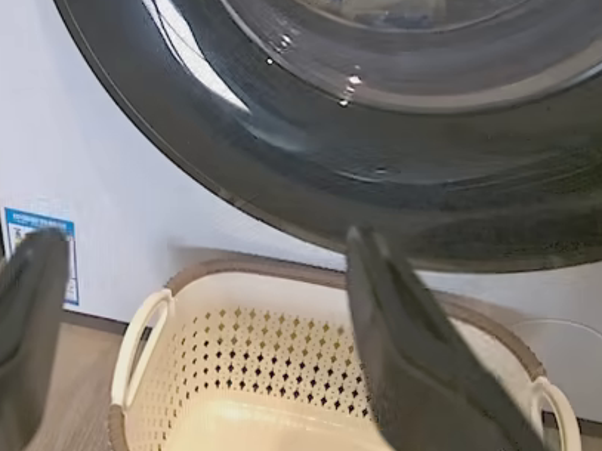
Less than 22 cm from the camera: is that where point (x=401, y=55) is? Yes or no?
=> No
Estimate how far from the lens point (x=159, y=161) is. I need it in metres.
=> Around 0.570 m.
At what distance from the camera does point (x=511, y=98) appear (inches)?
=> 18.5 in or so.
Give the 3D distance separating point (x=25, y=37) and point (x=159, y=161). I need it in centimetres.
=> roughly 14.1 cm
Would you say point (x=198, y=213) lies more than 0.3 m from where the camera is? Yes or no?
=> Yes
